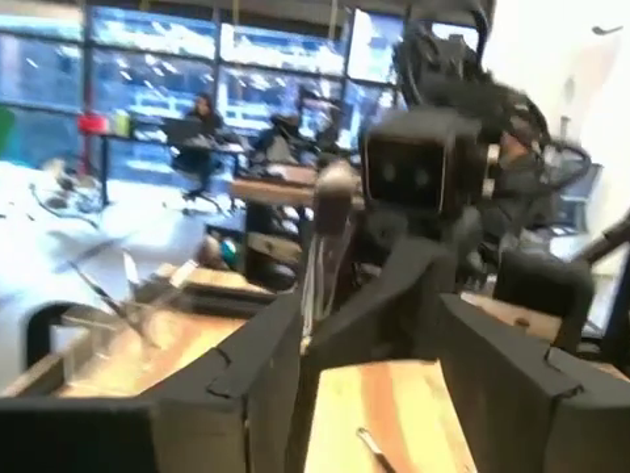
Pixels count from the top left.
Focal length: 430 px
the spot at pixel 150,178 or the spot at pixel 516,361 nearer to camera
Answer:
the spot at pixel 516,361
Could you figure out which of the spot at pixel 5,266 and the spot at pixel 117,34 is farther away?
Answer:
the spot at pixel 117,34
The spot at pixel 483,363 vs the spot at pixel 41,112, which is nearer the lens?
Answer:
the spot at pixel 483,363
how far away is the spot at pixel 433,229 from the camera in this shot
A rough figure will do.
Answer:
around 0.2 m
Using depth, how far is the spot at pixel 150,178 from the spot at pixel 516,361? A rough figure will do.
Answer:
around 4.5 m
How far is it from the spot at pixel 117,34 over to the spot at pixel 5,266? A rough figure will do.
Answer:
around 2.6 m
